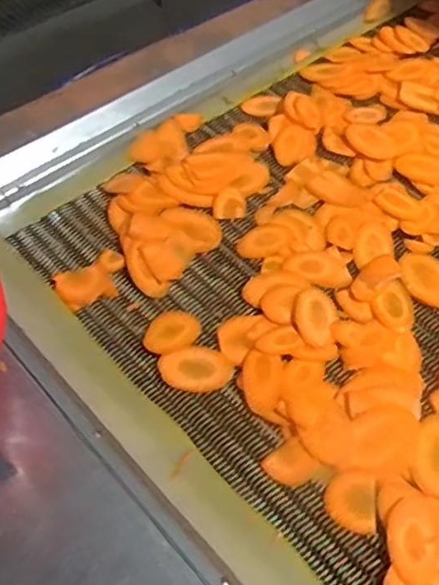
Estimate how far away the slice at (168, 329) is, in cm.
65.5
